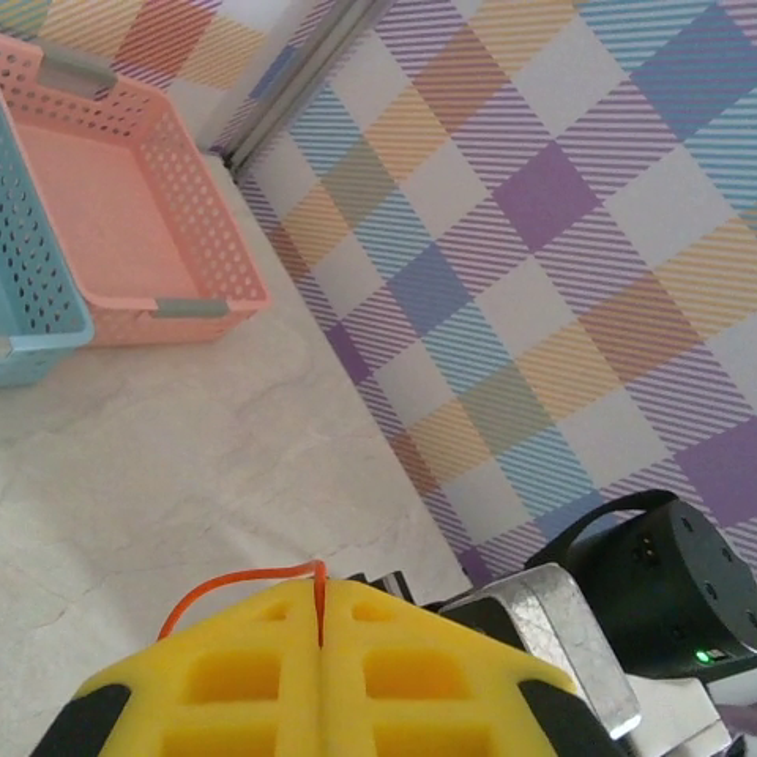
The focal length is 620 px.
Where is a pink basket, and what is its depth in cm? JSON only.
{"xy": [152, 240], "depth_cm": 66.3}
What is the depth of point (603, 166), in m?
0.644
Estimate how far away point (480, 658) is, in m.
0.068
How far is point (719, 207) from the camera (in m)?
0.590
